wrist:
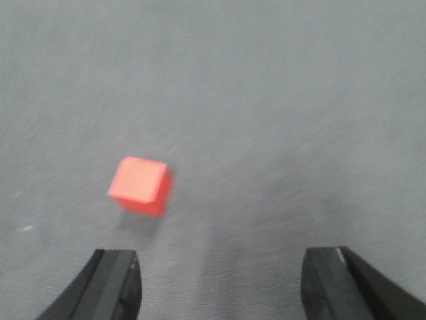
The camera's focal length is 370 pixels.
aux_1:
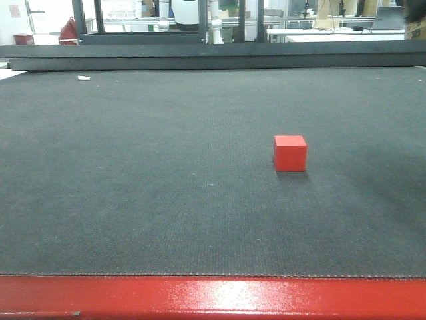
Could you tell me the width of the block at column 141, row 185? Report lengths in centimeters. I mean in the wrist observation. Approximately 5.1 cm
